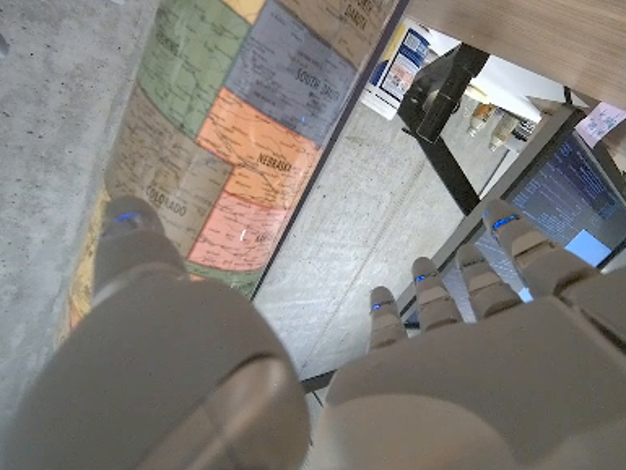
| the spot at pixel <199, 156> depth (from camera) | 19.7 cm |
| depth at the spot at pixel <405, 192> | 161.3 cm |
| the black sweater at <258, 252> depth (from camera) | not in frame |
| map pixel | <238, 106> |
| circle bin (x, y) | not visible |
